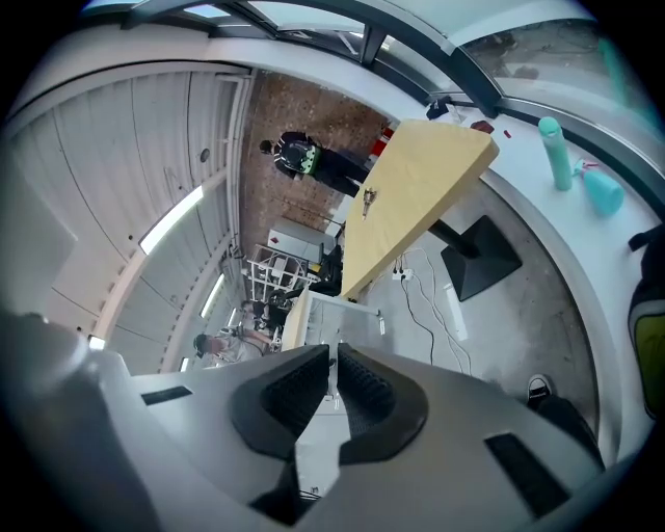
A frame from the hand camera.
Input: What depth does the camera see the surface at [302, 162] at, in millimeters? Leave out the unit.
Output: 1575
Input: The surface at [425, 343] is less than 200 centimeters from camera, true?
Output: Yep
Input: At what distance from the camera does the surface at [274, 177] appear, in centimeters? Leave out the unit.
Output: 280
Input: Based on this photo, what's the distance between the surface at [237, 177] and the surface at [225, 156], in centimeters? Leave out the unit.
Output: 51
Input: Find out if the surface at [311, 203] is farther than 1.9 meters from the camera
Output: Yep
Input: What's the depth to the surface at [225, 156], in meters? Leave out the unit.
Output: 2.41
